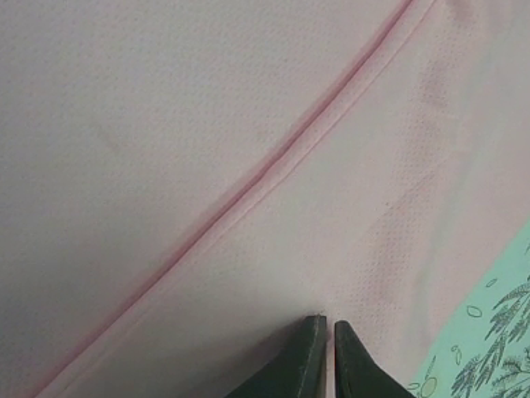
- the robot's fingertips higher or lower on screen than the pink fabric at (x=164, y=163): lower
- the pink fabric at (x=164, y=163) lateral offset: left 3.2cm
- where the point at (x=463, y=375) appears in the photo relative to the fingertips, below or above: below
